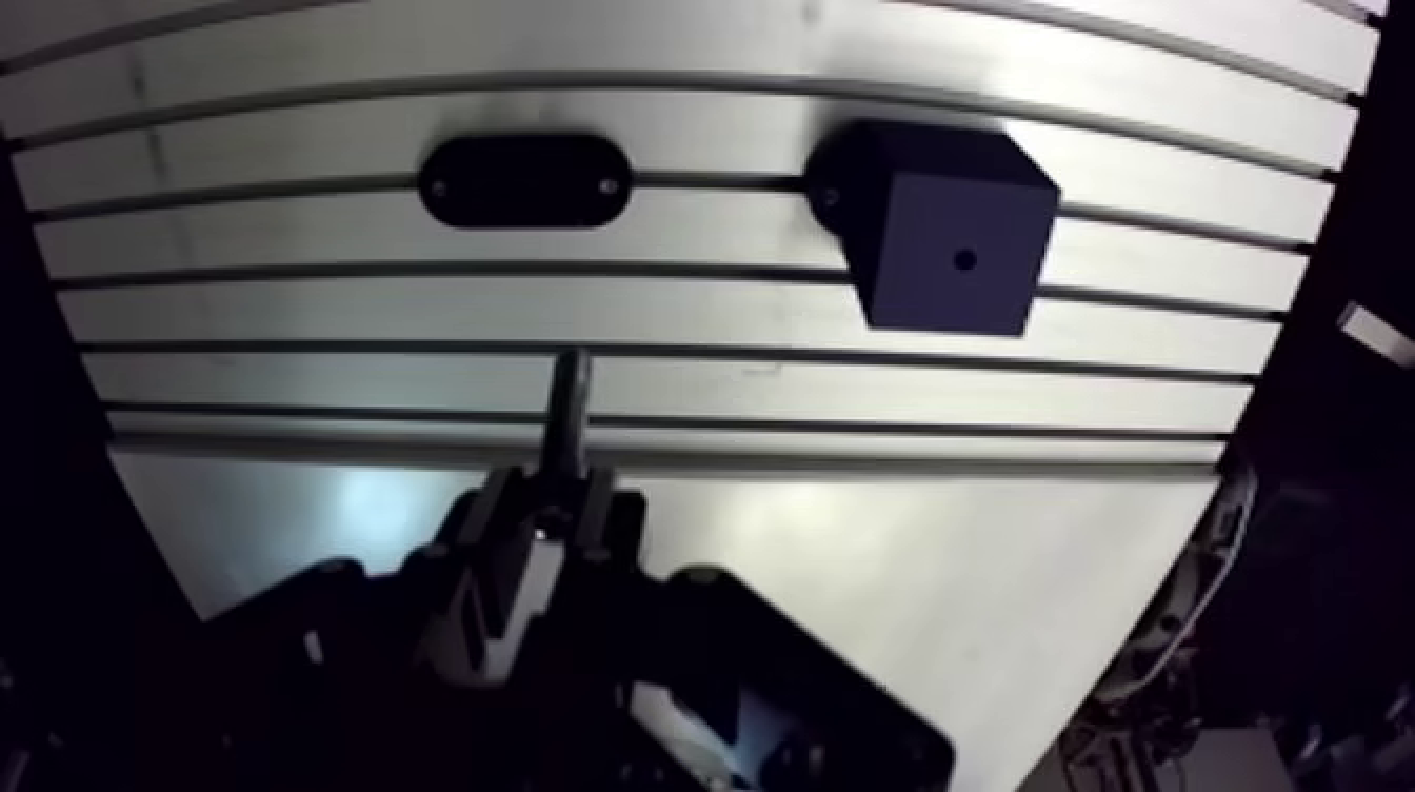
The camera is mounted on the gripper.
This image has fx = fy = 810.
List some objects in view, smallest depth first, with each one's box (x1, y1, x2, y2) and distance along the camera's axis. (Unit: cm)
1. black block with hole: [806, 120, 1061, 335]; 31.3 cm
2. black oval plate: [417, 135, 634, 227]; 35.7 cm

